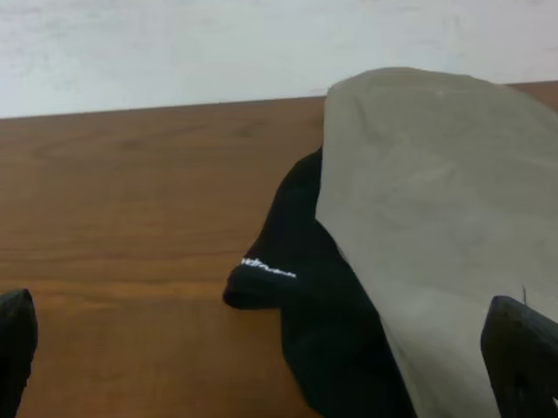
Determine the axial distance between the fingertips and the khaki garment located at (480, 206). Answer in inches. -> 7.9 in
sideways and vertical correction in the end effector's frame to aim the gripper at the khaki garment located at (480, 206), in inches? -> right: 5.9 in, down: 3.4 in
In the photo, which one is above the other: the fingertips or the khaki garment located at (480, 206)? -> the khaki garment located at (480, 206)
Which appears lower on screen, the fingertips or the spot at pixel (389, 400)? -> the spot at pixel (389, 400)
